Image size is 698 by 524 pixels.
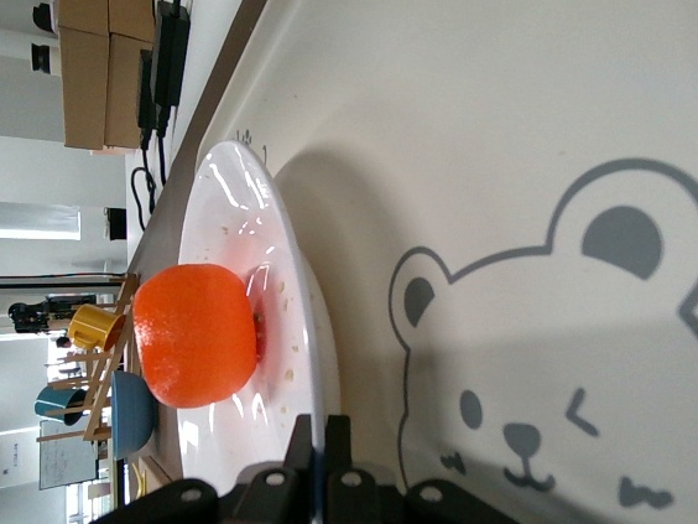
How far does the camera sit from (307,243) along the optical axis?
232mm

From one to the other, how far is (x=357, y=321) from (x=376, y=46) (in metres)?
0.105

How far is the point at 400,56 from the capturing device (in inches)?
6.59

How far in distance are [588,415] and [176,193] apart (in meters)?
0.550

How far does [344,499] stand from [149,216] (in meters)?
0.797

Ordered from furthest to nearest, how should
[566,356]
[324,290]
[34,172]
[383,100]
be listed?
[34,172] → [324,290] → [383,100] → [566,356]

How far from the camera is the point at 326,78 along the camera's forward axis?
218 millimetres

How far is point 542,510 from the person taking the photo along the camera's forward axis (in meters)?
0.112

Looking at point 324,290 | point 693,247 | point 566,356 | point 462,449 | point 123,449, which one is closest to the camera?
point 693,247

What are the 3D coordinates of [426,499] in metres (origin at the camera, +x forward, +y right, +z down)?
(0.106, 0.017, 0.053)

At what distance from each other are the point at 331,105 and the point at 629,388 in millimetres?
165

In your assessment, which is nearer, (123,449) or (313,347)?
(313,347)

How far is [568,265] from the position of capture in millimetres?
108

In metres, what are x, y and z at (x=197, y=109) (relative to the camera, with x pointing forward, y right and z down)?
(0.471, -0.148, -0.148)

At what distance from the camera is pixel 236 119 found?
1.106 feet

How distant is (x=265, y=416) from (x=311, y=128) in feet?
0.498

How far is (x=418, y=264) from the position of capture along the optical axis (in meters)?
0.157

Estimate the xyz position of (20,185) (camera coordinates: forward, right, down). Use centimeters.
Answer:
(258.1, -175.7, -41.0)

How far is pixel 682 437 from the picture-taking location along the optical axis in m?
0.086

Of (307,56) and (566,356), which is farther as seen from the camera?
(307,56)

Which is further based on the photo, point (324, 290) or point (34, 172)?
point (34, 172)

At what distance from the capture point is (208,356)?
240 mm
